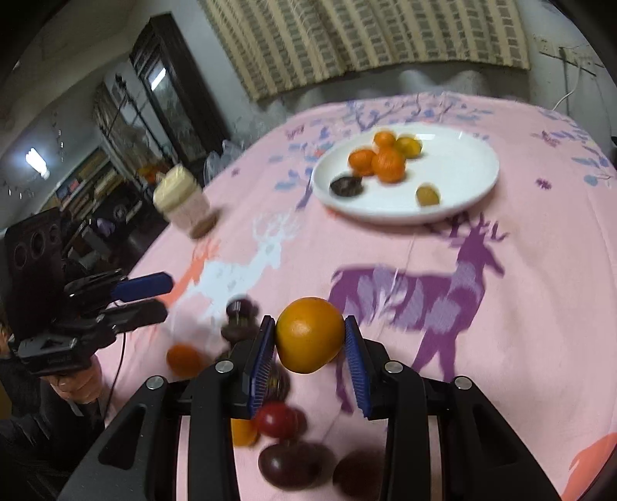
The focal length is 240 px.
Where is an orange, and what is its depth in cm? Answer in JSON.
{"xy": [311, 333], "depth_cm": 10.7}
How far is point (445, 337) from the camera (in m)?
0.15
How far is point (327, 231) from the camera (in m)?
0.28
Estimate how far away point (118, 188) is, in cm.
307.9
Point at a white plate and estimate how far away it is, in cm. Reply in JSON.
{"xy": [455, 181], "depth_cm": 24.4}
